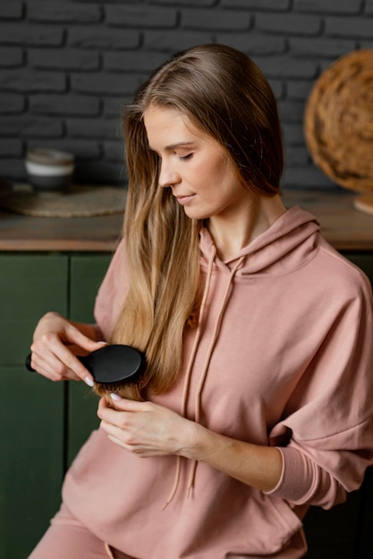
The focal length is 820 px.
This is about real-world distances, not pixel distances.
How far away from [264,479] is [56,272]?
71 centimetres

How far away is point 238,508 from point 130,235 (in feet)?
1.68

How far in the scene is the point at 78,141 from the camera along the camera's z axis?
2.25 meters

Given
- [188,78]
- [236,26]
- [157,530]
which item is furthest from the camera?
[236,26]

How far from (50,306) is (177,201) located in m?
0.54

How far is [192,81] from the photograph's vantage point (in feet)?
3.93

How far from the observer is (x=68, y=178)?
6.85ft

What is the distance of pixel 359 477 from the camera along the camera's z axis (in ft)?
4.56

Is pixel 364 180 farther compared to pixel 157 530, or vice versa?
pixel 364 180

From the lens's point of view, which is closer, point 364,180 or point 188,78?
point 188,78

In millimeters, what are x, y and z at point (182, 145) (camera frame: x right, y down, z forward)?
(-7, -198, 1207)

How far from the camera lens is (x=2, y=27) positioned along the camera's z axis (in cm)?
211

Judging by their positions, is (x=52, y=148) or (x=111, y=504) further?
(x=52, y=148)

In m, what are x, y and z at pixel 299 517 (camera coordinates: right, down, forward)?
(0.20, 0.43, 1.47)

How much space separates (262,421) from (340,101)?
116cm

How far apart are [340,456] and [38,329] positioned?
559mm

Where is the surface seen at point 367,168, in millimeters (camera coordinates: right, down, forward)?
(504, -311, 2287)

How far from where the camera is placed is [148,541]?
1.43 metres

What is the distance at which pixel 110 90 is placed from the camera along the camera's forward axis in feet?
7.27

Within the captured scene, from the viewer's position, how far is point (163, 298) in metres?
1.40

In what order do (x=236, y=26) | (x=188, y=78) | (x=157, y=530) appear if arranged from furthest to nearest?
(x=236, y=26) → (x=157, y=530) → (x=188, y=78)

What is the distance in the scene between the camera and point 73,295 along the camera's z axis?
1815 mm

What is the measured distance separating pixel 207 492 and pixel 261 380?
0.22 metres
